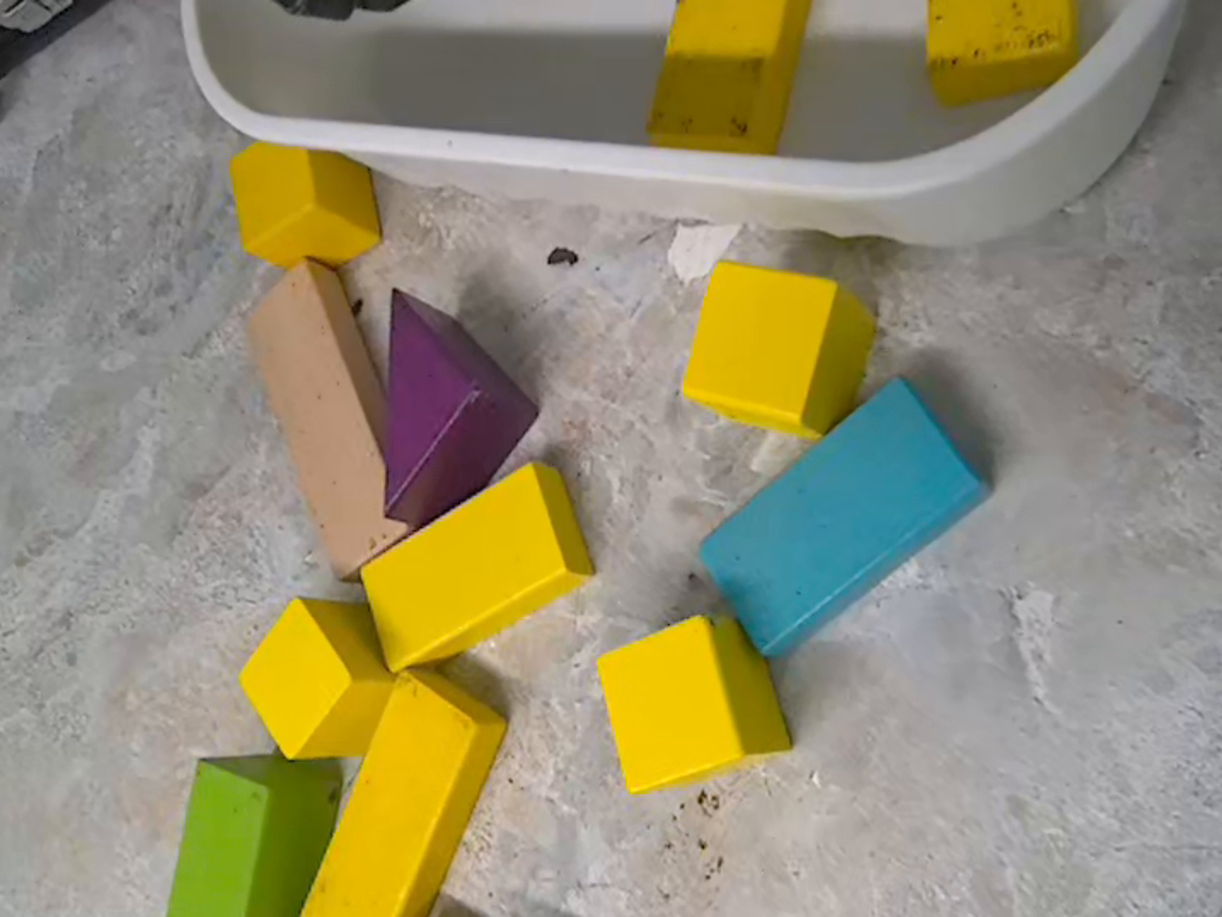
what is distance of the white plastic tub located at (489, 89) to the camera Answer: 0.332 meters
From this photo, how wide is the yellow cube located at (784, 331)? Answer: 0.038 meters
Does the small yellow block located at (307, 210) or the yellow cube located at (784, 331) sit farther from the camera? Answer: the small yellow block
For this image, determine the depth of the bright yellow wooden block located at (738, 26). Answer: 0.282 meters
